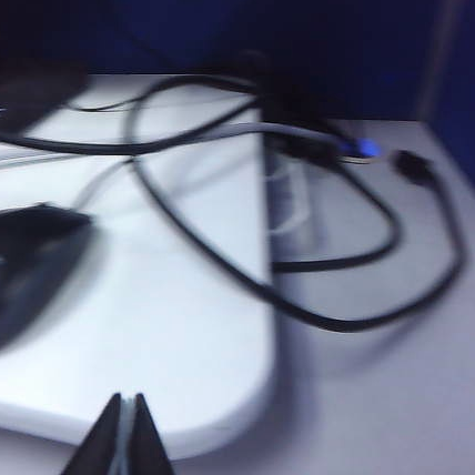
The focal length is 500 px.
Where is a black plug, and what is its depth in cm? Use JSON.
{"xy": [407, 163], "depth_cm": 47.7}
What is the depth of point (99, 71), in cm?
59.8
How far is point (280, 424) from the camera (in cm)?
25.6
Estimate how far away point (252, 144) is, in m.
0.41
